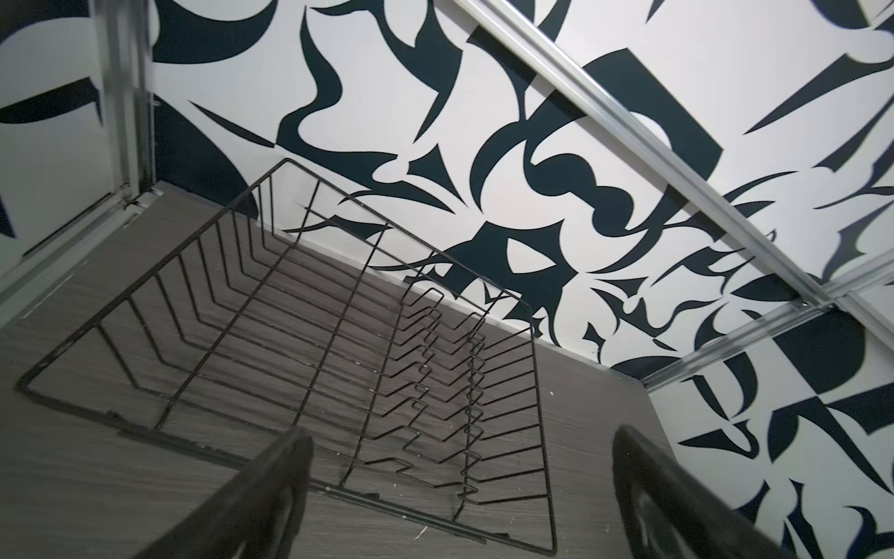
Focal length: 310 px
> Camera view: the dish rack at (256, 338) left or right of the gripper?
I'm going with left.
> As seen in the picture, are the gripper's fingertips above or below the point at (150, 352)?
The gripper's fingertips appear below the point at (150, 352) in the picture.
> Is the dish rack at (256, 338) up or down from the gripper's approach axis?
The gripper should go down.
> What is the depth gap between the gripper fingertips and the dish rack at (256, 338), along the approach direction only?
The dish rack at (256, 338) is 25 cm ahead.
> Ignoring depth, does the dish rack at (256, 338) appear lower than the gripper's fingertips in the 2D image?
No.
